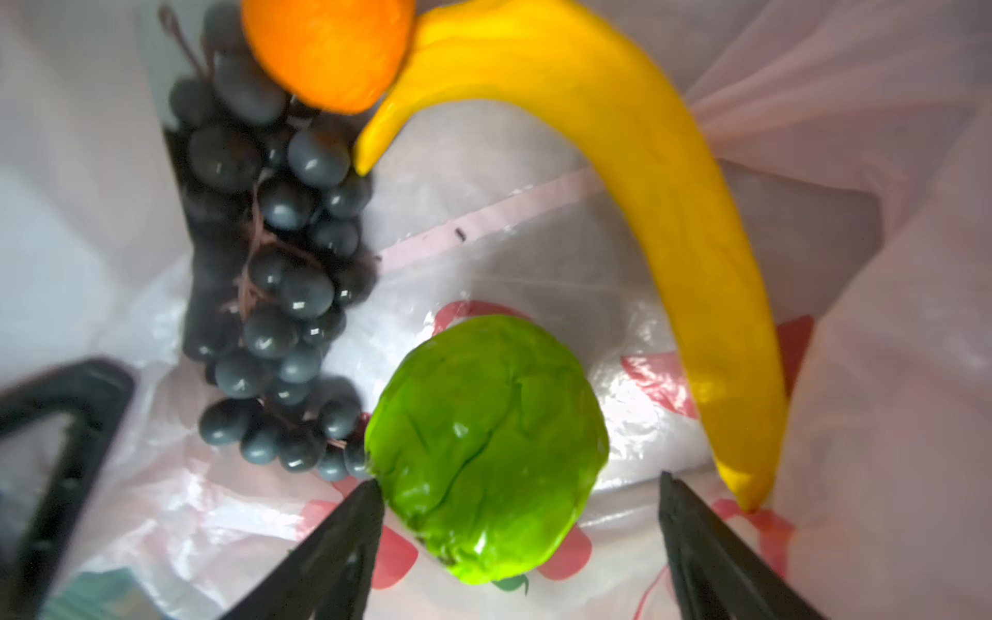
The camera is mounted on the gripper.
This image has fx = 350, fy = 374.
Q: Guess how far the bumpy green fruit at (486,445) is from the lens. In inches, please. Roughly is fine. Leave out the unit.
A: 4
Q: Homework: given the wrist camera view, must the robot's hand move up or down to point directly at the bumpy green fruit at (486,445)?
A: up
